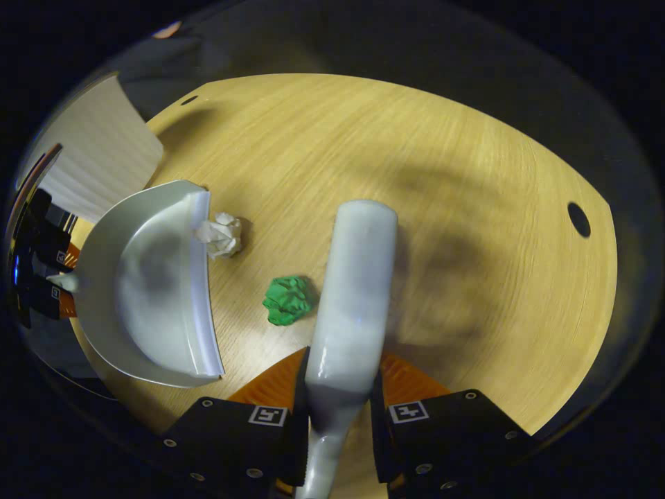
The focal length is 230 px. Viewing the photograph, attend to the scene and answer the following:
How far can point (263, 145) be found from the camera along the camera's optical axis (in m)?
0.204

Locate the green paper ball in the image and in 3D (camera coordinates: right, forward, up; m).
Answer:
[287,301], at (-0.028, 0.138, -0.036)

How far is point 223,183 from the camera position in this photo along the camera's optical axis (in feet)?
0.631

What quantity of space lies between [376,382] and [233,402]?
0.066 m

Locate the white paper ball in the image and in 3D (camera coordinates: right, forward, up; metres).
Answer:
[221, 233], at (-0.084, 0.159, 0.015)

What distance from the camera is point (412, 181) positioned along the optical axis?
0.530ft

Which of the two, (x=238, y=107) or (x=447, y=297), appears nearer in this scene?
(x=447, y=297)

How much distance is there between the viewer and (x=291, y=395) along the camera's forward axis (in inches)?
3.01

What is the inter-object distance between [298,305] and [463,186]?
161 mm

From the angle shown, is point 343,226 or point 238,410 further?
point 343,226

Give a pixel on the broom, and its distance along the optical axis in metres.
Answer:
[352, 292], 0.102 metres

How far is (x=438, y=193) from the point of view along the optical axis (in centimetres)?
15.7

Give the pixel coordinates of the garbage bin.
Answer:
(100, 159)

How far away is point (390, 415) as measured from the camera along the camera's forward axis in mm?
58

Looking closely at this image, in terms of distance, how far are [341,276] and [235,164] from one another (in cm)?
17.7

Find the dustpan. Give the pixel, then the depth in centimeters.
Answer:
(151, 284), 17.4 centimeters

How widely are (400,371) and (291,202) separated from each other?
0.148 metres

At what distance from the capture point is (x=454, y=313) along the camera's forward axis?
0.130 meters

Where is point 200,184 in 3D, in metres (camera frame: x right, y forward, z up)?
(-0.134, 0.199, 0.081)

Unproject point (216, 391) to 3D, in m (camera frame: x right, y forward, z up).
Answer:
(-0.094, 0.131, -0.128)

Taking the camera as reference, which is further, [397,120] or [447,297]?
[397,120]

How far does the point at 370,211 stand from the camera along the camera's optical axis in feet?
0.370
